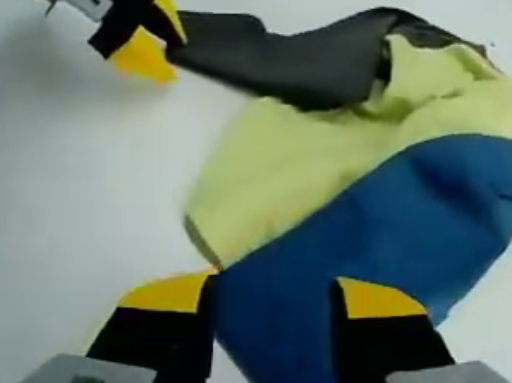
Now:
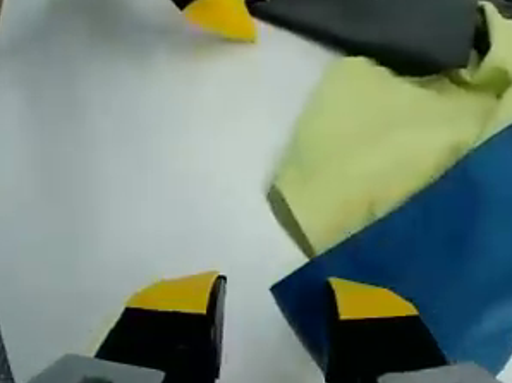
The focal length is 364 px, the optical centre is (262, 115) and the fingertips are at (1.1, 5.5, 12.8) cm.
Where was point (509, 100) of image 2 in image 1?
[405, 128]
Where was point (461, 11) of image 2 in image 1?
[366, 46]
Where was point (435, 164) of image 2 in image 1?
[328, 188]
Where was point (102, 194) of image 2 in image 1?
[46, 224]
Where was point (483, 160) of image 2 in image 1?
[373, 183]
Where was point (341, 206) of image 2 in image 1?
[244, 228]
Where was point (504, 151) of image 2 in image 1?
[394, 175]
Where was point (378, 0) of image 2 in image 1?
[289, 41]
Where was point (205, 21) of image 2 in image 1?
[128, 67]
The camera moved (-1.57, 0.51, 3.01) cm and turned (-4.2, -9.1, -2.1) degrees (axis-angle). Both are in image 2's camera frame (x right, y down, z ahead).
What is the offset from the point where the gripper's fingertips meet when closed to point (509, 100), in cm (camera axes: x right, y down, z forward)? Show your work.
Match in image 1: (405, 128)
Lens distortion: too large to triangulate
Estimated depth ~ 16.9 cm
Right of the camera ~ 13.8 cm
Down from the camera ~ -0.8 cm
Offset = (right, down, depth) - fingertips = (13.8, -0.8, 16.9) - (1.1, 5.5, 12.8) = (12.7, -6.3, 4.1) cm
Between the fingers? no
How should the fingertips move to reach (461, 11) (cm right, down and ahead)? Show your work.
Match in image 1: (366, 46)
Lens distortion: too large to triangulate
Estimated depth ~ 23.3 cm
Right of the camera ~ 14.7 cm
Down from the camera ~ -7.7 cm
Offset = (right, down, depth) - fingertips = (14.7, -7.7, 23.3) - (1.1, 5.5, 12.8) = (13.6, -13.2, 10.5) cm
Between the fingers? no
